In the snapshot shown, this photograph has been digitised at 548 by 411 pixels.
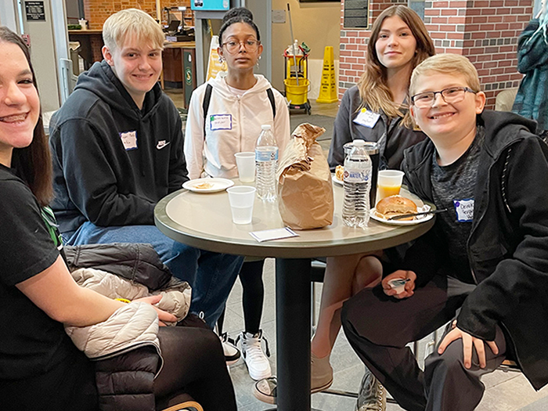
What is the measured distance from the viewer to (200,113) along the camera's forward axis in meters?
2.81

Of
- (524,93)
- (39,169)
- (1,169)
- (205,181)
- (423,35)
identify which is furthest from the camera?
(524,93)

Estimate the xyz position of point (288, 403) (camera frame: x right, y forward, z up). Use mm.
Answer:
(47, 1920, -644)

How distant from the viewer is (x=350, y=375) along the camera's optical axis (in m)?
2.51

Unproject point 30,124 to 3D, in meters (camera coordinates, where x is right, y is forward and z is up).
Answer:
(-0.58, 1.39, 0.19)

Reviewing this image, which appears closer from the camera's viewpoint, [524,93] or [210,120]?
[210,120]

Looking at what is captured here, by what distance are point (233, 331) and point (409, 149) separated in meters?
1.32

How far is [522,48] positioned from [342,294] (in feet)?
10.3

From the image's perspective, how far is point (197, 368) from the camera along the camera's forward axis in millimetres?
1499

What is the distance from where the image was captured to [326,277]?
82.7 inches

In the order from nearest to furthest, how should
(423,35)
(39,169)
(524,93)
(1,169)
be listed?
1. (1,169)
2. (39,169)
3. (423,35)
4. (524,93)

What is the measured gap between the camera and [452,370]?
1.53 meters

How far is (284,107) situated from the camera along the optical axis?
9.49ft

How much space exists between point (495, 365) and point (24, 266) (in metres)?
1.22

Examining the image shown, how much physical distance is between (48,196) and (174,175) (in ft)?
3.24

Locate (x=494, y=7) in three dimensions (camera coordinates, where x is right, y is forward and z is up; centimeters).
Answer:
(205, 555, 184)

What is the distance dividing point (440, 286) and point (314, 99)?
9.26m

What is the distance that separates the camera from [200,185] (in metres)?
2.08

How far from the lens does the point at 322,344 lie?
210cm

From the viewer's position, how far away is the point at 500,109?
5.32m

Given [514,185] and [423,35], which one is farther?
[423,35]

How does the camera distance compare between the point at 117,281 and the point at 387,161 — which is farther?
the point at 387,161

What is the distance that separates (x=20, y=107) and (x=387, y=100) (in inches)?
62.6
